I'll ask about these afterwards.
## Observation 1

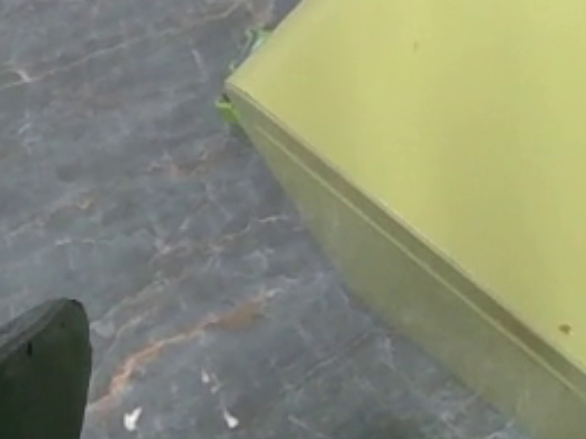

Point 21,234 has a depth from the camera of 0.520 metres.
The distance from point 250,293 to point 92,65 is 0.170 metres.
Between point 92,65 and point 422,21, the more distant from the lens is point 92,65.
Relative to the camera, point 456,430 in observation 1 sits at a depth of 0.420 metres.
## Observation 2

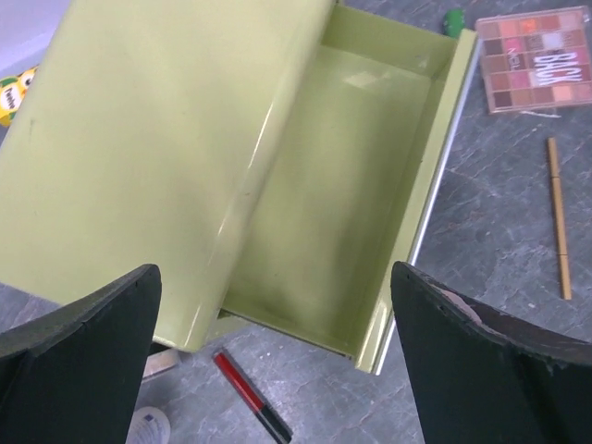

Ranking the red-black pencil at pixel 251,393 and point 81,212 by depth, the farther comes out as the red-black pencil at pixel 251,393.
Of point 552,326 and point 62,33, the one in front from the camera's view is point 62,33.
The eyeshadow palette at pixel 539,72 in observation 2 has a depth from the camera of 0.397 metres.
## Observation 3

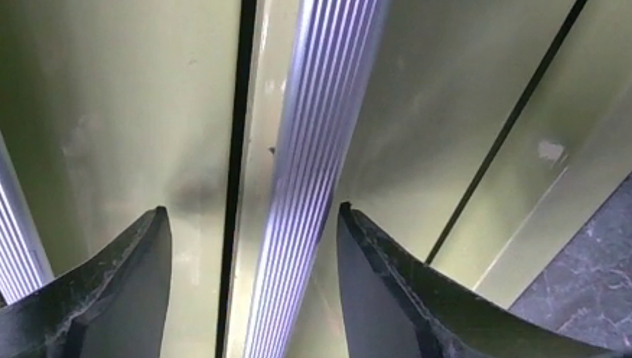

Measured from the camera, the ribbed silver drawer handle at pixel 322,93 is 0.105 metres away.
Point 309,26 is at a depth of 0.094 metres.
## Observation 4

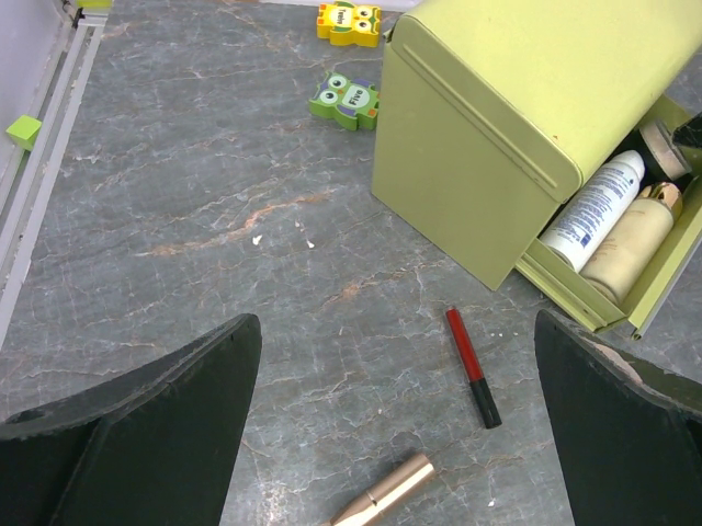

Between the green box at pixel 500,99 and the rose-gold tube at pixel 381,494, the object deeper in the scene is the rose-gold tube.
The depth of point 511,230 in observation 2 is 0.383 metres.
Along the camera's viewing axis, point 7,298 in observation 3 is 0.147 metres out.
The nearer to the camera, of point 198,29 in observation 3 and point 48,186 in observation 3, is point 198,29 in observation 3.
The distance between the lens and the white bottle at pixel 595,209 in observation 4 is 0.382 metres.
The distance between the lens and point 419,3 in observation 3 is 0.112 metres.
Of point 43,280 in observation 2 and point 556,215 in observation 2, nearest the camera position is point 43,280 in observation 2.
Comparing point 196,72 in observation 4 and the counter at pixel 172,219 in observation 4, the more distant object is point 196,72 in observation 4.
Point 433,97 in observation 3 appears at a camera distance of 0.134 metres.
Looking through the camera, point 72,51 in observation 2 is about 0.224 metres away.
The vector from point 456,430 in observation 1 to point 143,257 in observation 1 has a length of 0.177 metres.
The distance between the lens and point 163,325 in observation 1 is 0.478 metres.
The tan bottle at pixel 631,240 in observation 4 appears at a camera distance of 0.378 metres.
